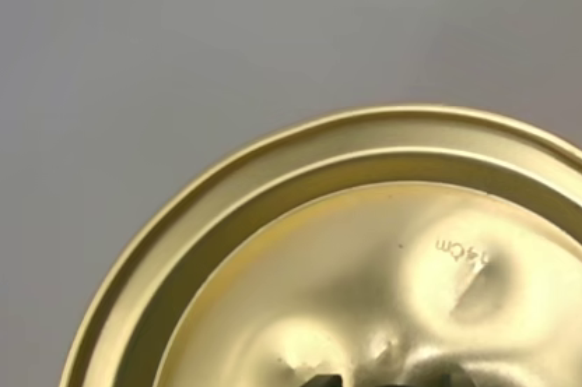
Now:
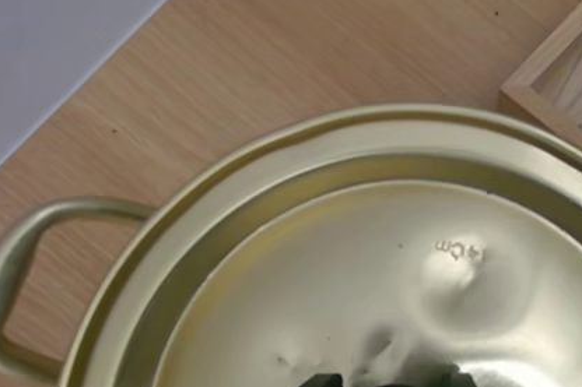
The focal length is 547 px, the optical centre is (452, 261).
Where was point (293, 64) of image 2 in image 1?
hidden
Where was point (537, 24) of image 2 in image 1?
out of view
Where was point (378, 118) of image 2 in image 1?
moved
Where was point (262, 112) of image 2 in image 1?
hidden
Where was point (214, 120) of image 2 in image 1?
hidden
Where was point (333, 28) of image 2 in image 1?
hidden
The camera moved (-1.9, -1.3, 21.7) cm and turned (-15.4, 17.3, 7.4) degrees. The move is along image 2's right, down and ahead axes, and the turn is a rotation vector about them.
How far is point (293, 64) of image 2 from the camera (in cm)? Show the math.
Same point in image 1: hidden, so can't triangulate
Estimated depth: about 23.3 cm
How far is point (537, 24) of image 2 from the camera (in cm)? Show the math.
Same point in image 1: out of view, so can't triangulate
Estimated depth: about 23.1 cm
